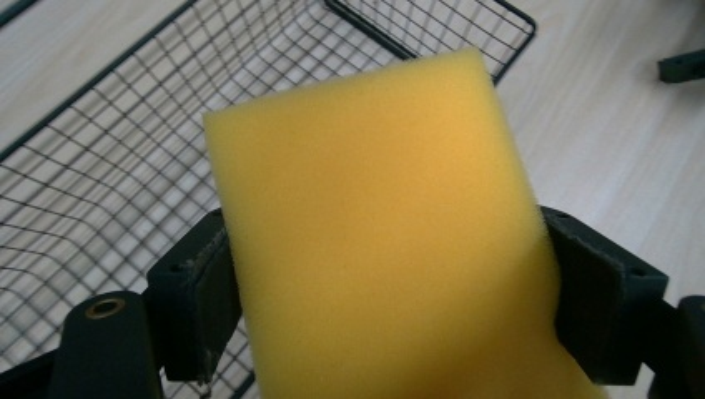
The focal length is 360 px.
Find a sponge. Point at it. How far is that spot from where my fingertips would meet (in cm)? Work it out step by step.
Where the fingertips would meet: pixel (383, 223), depth ≈ 11.4 cm
Sponge: pixel (398, 270), depth ≈ 7.5 cm
Forward = object depth - fingertip depth = 7.5 - 11.4 = -3.9 cm
Right of the fingertips ≈ 0.0 cm
Down from the fingertips ≈ 0.7 cm
Distance = √(forward² + right² + down²) = √((-3.9)² + 0.0² + 0.7²) = 4.0 cm
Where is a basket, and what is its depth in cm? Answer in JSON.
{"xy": [107, 182], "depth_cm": 23.2}
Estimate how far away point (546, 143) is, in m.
0.252
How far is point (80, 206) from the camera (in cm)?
22.6
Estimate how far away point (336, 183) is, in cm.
7.8
